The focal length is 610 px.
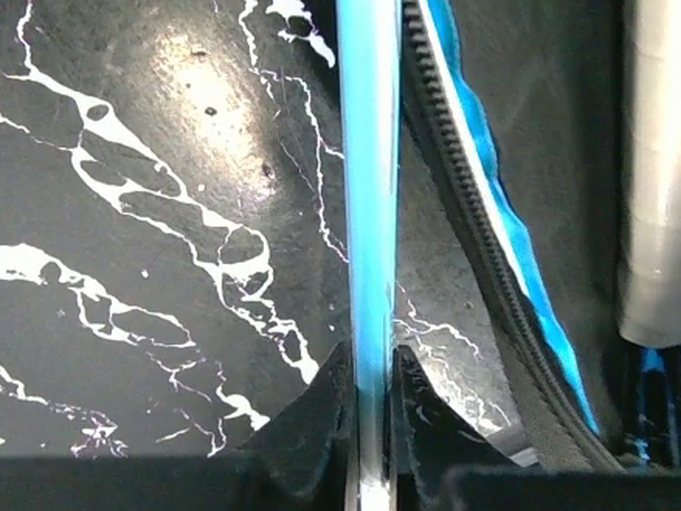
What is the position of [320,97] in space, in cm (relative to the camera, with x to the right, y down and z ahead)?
(-0.6, -4.9, 19.2)

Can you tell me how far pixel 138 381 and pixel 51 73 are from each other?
11.7 centimetres

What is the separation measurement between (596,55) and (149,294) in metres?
0.167

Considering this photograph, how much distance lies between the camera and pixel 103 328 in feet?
0.749

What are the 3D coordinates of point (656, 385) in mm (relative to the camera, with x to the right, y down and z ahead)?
(114, 47, 208)

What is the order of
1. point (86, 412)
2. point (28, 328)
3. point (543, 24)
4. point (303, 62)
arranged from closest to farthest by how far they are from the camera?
point (543, 24) < point (303, 62) < point (28, 328) < point (86, 412)

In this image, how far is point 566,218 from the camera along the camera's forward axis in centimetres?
19.2

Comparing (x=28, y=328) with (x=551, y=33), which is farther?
(x=28, y=328)

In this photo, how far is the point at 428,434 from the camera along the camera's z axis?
8.7cm

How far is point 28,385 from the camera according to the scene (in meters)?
0.239

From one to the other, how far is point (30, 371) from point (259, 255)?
4.00 inches

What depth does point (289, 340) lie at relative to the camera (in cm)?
23.7

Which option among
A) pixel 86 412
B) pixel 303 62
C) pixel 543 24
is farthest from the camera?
pixel 86 412

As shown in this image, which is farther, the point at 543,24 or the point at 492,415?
the point at 492,415

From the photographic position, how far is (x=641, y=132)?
0.168 m

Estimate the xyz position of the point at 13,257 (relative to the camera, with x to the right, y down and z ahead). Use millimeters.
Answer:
(-111, 1, 212)

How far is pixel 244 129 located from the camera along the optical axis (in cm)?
19.6

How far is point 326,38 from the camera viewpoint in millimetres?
184

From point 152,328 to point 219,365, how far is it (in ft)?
0.097

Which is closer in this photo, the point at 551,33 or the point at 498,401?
the point at 551,33

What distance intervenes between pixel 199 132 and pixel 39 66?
4.8cm

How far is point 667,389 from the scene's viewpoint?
204 millimetres

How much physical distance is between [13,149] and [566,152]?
6.74 inches
